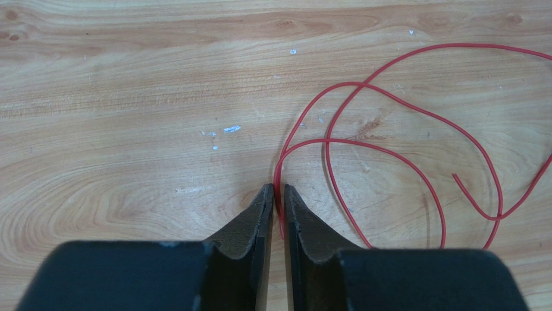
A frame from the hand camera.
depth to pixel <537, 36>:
16 centimeters
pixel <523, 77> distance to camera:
16 centimeters
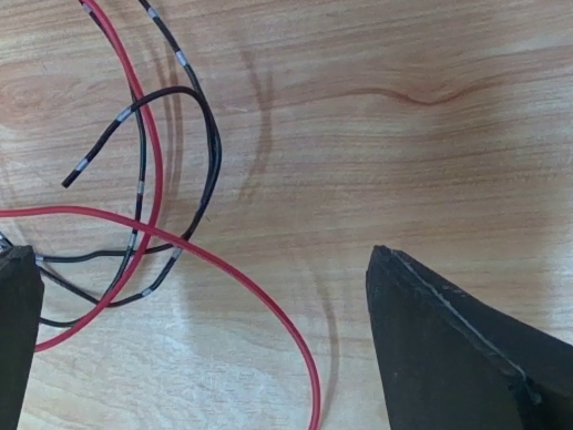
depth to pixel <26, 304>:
14 centimeters
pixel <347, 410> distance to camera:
18 centimeters
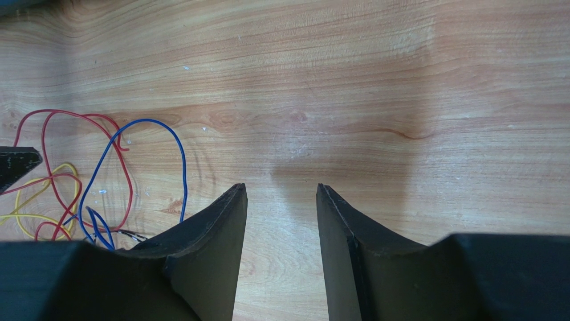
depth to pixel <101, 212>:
24 centimeters
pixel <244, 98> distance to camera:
17 centimeters
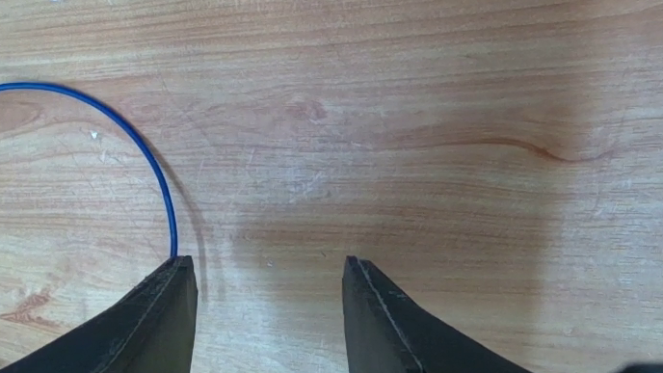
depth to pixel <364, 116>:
15 centimeters
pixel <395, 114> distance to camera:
15 centimeters
